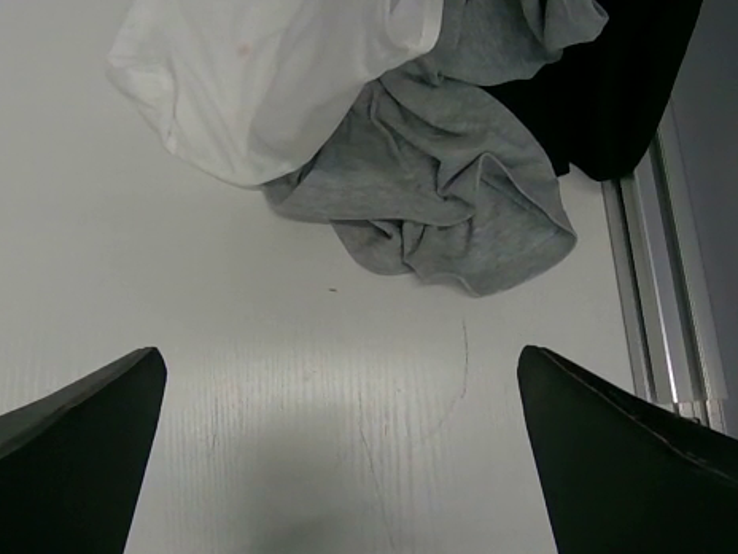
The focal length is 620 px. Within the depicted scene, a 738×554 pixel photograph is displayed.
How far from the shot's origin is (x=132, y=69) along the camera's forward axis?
42.7 cm

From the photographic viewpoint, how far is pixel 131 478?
5.04 inches

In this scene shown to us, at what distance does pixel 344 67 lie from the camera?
11.38 inches

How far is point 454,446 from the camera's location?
395 mm

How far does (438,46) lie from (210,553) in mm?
350

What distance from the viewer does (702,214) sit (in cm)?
42.5

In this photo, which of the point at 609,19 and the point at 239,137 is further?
the point at 239,137

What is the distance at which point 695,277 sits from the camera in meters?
0.40

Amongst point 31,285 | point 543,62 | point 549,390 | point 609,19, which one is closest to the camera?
point 549,390

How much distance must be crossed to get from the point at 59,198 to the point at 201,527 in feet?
0.76

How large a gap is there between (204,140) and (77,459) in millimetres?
350

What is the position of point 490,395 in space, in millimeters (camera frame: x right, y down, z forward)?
(79, 77, 406)

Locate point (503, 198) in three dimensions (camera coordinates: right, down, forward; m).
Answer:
(0.090, -0.053, 0.424)

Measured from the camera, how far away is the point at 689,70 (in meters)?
0.45

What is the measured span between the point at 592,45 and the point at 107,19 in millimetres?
330

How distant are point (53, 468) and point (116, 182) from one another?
0.35 metres

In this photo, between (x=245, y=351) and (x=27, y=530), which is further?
(x=245, y=351)

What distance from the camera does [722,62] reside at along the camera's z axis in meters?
0.42

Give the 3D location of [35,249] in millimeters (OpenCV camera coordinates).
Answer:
(-218, -18, 395)

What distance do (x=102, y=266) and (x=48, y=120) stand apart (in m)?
0.11

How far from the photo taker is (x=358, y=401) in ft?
1.30

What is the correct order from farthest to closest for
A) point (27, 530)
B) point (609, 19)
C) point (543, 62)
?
point (543, 62)
point (609, 19)
point (27, 530)
